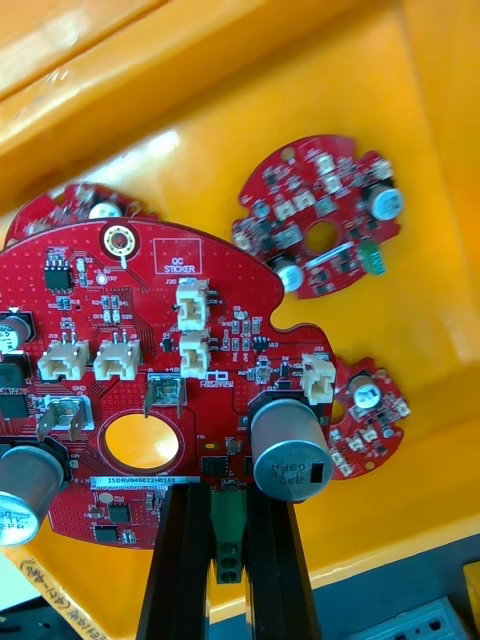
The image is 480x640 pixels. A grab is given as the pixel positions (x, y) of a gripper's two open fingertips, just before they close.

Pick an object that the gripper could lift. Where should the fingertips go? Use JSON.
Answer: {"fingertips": [[342, 263], [395, 247]]}

